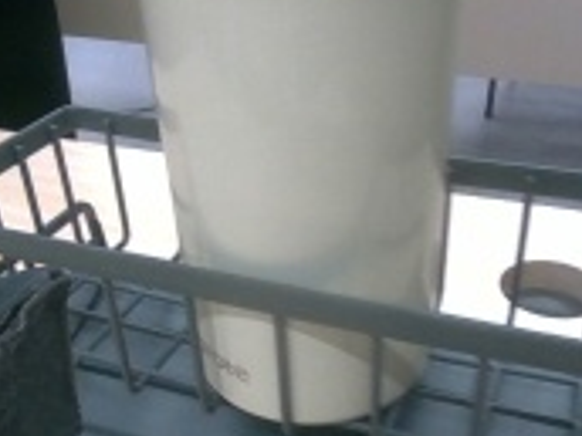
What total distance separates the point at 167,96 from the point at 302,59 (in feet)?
0.135

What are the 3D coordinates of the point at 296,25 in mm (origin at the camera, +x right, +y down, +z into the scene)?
(1, -41, 158)

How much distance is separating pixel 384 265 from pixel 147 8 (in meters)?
0.087

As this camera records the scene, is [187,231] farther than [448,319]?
Yes

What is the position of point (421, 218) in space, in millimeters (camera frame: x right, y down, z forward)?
(35, 0, 195)

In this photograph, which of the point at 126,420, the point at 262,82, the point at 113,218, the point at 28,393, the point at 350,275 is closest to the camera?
the point at 28,393

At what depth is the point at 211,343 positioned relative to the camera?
218mm

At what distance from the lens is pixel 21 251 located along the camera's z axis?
218mm

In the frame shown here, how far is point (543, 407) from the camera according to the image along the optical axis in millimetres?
245

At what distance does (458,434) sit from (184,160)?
0.131 m

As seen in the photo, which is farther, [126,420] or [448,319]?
[126,420]

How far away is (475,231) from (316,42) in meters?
0.276

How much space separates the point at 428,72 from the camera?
175 millimetres

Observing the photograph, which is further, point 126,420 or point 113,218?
point 113,218

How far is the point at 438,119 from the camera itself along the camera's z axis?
18.7cm

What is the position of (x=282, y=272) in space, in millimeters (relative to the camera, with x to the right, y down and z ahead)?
(-2, 14, 190)

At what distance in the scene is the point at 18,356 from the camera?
8.2 centimetres

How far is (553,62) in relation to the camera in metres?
1.485

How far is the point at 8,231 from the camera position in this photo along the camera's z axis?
0.218 meters

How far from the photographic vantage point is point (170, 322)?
0.955 feet

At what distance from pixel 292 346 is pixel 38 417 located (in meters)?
0.121

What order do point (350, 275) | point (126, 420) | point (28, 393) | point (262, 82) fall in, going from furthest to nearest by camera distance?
point (126, 420) → point (350, 275) → point (262, 82) → point (28, 393)
